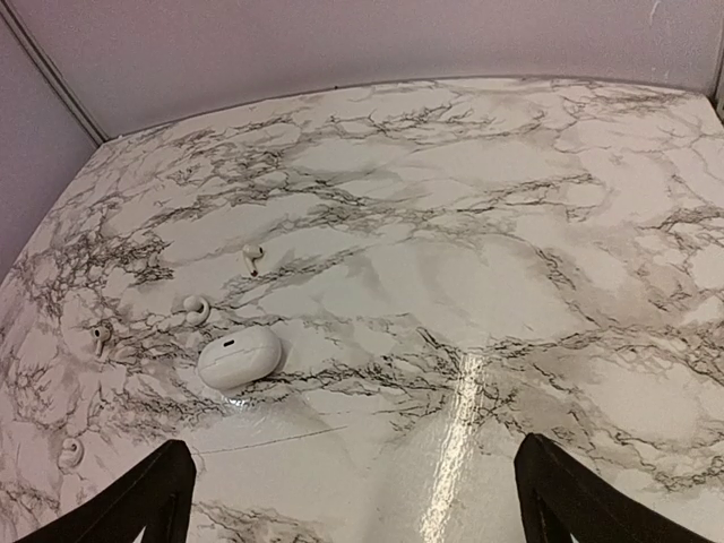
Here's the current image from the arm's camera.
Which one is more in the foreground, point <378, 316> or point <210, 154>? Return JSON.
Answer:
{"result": "point <378, 316>"}
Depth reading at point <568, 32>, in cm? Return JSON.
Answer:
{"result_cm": 35.1}
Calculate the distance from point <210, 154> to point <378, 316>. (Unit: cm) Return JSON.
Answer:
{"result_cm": 36.8}
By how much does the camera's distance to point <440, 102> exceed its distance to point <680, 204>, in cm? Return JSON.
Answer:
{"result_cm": 16.8}
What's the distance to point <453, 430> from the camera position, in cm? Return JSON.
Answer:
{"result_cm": 20.9}
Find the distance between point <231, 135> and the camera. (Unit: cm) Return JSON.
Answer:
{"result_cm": 51.4}
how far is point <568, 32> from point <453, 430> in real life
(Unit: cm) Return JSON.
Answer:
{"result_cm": 44.3}
